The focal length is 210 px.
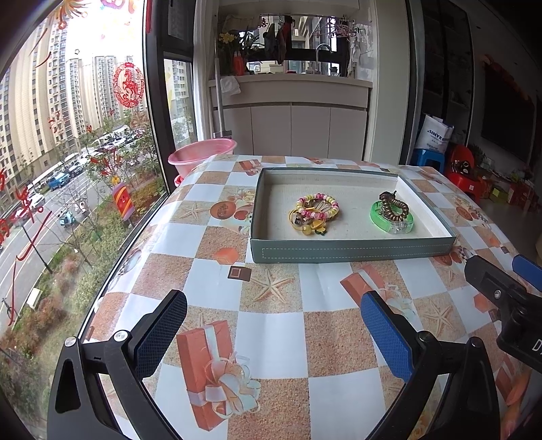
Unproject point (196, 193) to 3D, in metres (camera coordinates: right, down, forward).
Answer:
(-0.140, -0.069, 0.362)

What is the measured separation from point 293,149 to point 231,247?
1421 millimetres

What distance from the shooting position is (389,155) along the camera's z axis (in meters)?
1.336

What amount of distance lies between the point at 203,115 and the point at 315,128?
0.830 m

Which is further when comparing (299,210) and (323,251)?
(299,210)

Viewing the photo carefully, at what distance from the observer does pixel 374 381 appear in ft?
0.416

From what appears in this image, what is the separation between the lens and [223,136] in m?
1.341

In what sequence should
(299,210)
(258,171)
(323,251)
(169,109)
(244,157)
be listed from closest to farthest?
(323,251), (299,210), (258,171), (244,157), (169,109)

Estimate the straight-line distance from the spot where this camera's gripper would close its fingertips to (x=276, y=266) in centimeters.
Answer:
10.8

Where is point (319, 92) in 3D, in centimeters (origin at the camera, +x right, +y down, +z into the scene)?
(32.7, -97.3, 120.8)

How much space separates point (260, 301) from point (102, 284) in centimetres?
86.8

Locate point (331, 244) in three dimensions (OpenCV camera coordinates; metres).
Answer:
(0.063, 0.014, 0.220)

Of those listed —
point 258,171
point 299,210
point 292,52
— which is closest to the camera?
point 299,210

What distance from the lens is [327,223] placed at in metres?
0.293

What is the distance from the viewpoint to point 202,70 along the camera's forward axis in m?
1.083

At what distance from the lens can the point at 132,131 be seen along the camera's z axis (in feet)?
2.515

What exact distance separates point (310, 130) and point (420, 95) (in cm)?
92.2

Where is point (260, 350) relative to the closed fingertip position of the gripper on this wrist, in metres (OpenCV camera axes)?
(-0.011, 0.068, 0.029)

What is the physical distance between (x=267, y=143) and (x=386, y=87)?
98.5 cm

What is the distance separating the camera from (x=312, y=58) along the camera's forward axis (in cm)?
140.6

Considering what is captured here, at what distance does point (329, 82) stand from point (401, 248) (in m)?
1.429

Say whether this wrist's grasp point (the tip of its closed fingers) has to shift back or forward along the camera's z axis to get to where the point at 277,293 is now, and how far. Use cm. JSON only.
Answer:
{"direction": "forward", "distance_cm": 7.9}

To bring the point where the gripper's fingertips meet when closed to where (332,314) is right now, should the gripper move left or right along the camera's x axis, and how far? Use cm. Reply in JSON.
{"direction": "right", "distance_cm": 5.7}

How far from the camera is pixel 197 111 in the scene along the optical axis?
1.286m

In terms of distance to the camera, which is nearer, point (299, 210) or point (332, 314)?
point (332, 314)

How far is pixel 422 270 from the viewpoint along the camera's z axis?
0.218 m

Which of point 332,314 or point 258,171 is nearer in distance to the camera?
point 332,314
